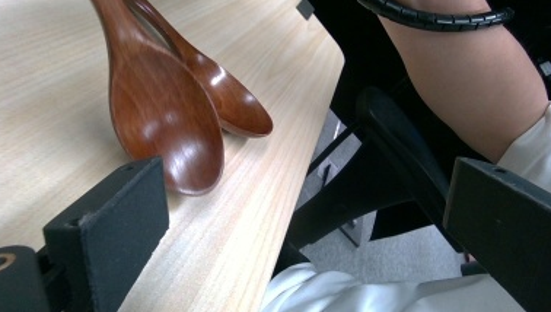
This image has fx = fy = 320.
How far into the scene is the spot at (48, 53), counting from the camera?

138 millimeters

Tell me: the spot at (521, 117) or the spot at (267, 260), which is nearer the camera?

the spot at (267, 260)

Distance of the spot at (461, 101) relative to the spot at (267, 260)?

213 millimeters

